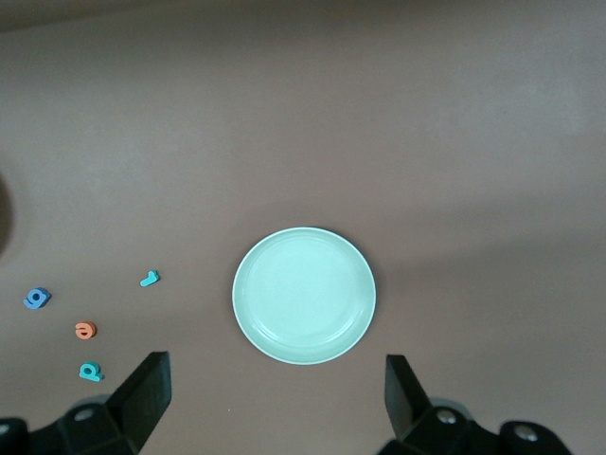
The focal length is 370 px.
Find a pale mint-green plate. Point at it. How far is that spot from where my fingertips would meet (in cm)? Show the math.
Where the fingertips would meet: pixel (281, 362), depth ≈ 16.4 cm
Pale mint-green plate: pixel (304, 294), depth ≈ 52.7 cm
Forward = object depth − fingertip depth = 52.7 − 16.4 = 36.3 cm
Right of the fingertips ≈ 0.9 cm
Down from the fingertips ≈ 3.4 cm
Straight-line distance = √(forward² + right² + down²) = √(36.3² + 0.9² + 3.4²) = 36.5 cm
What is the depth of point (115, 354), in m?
0.55
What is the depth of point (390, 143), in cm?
49.8
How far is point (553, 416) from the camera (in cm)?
55.1
